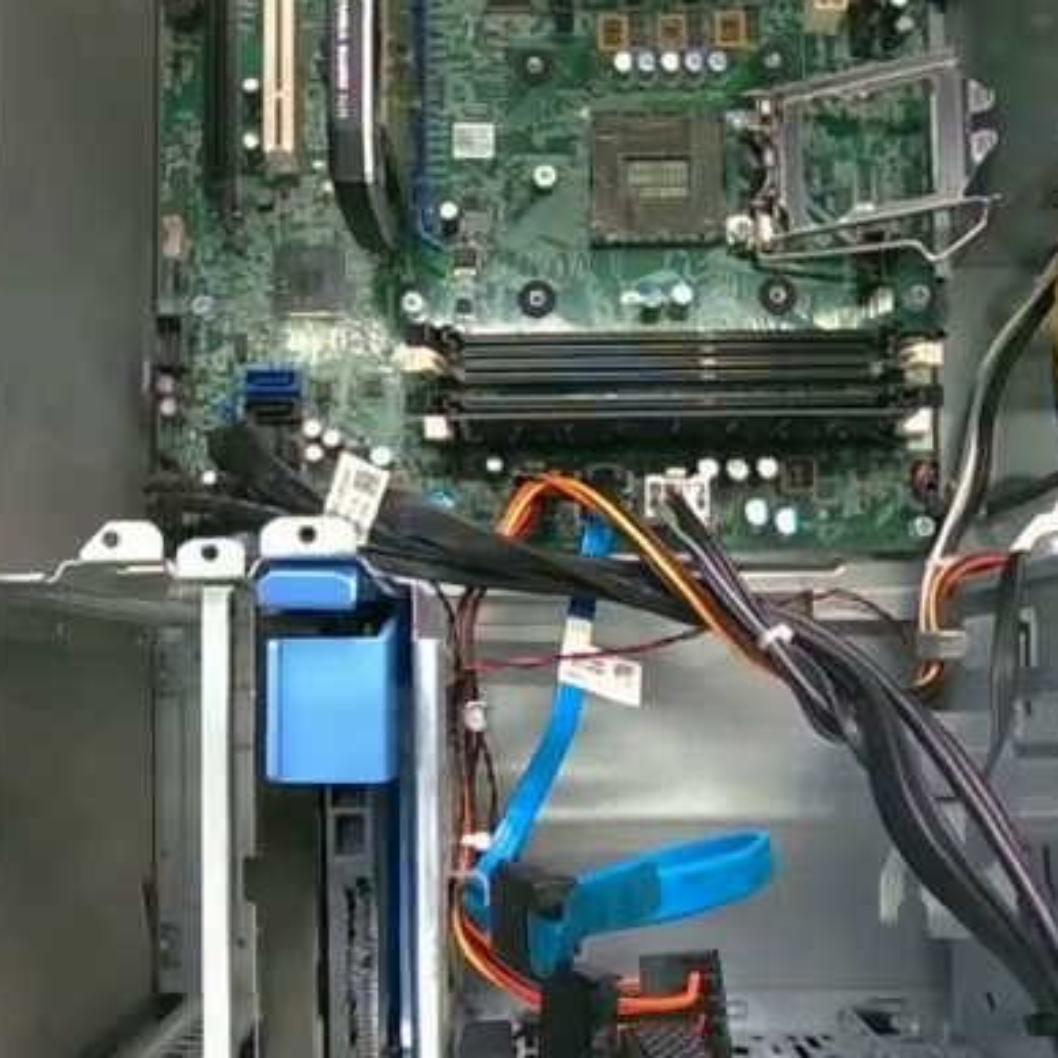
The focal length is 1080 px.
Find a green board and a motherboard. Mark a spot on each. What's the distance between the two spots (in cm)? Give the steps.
Green board: pixel (276, 284), depth ≈ 33.8 cm
Motherboard: pixel (493, 237), depth ≈ 33.8 cm
Gap across the image ≈ 7.0 cm
Depth gap = 33.8 - 33.8 = 0.0 cm
Distance = √(gap across the image² + depth gap²) = √(7.0² + 0.0²) = 7.0 cm
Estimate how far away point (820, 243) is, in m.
0.333
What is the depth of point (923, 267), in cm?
33.2
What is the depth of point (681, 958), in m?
0.207
